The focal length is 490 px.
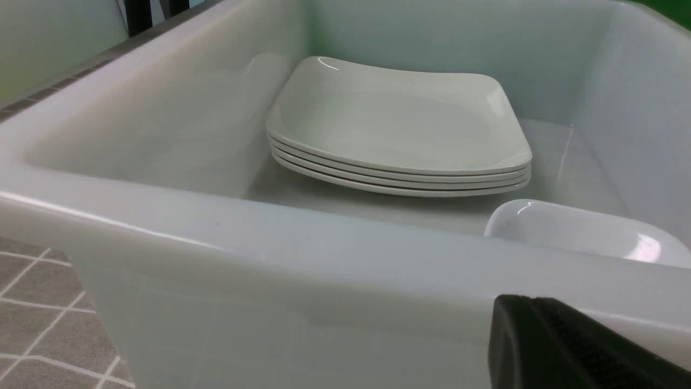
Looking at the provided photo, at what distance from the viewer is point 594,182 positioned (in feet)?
1.58

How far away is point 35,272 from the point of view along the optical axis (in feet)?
1.06

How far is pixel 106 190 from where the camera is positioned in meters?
0.17

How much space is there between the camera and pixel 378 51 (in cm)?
59.4

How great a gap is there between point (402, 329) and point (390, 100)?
1.465 ft

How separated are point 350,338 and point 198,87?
0.22m

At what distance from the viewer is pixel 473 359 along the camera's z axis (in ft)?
0.56

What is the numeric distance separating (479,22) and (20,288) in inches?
19.94

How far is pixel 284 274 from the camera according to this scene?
0.14 meters

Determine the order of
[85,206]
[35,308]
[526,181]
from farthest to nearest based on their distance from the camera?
[526,181] → [35,308] → [85,206]

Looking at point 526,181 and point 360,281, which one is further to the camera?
point 526,181

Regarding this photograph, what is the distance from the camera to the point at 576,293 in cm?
13.4

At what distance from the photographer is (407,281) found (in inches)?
5.36

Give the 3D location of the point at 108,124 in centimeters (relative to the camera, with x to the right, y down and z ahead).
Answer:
(-11.9, -3.8, 24.3)

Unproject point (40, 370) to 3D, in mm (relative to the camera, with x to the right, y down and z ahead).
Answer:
(-166, 92, 265)

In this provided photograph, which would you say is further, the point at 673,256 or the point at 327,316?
the point at 673,256

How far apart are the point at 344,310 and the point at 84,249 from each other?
8.7 centimetres

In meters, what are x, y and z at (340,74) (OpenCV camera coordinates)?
(-0.007, -0.152, 0.586)

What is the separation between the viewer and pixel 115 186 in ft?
0.55

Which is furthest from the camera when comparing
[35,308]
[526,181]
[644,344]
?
[526,181]

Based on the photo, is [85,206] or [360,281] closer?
[360,281]

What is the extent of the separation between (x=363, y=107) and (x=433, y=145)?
101mm
